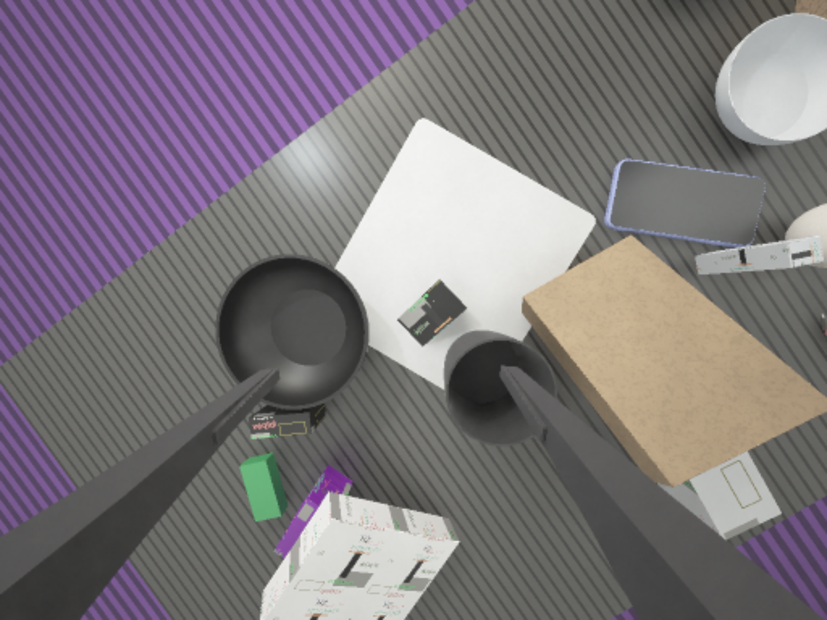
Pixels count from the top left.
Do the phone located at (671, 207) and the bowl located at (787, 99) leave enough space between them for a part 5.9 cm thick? no
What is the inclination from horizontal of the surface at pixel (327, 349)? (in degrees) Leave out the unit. 1
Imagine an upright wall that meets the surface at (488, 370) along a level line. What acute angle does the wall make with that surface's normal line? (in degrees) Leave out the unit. 0
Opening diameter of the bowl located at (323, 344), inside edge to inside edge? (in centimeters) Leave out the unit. 15.7
